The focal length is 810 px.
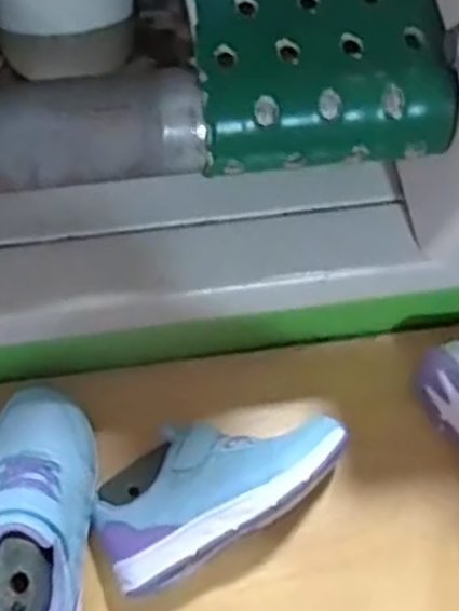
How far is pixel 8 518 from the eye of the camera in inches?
19.45

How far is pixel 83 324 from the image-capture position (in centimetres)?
53.8

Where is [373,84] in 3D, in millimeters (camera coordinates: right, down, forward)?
(77, -119, 437)

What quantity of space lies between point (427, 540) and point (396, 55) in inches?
13.50

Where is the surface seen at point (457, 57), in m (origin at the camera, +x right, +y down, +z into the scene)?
(0.120, -0.131, 0.429)

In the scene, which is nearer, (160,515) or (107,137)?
(107,137)

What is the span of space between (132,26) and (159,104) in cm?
16.4

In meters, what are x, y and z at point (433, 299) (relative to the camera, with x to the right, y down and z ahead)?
(0.153, -0.005, 0.614)

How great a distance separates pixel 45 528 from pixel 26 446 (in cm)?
6.9

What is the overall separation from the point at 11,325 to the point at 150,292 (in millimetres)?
93

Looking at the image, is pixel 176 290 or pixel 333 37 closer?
pixel 333 37

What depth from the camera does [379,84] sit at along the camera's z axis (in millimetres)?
438

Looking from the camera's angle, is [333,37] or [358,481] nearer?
[333,37]

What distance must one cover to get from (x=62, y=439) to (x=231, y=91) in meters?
0.269

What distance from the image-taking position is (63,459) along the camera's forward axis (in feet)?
1.800

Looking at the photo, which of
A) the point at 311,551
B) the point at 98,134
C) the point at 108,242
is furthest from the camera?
the point at 311,551

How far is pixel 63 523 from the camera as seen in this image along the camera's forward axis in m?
0.516

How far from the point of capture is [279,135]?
433 mm

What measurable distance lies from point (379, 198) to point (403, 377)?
0.517ft

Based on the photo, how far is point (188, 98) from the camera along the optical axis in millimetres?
433

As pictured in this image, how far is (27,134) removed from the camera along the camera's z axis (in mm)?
410

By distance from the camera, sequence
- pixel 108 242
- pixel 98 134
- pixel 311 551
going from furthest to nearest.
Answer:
1. pixel 311 551
2. pixel 108 242
3. pixel 98 134

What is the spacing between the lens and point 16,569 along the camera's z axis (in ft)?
1.598
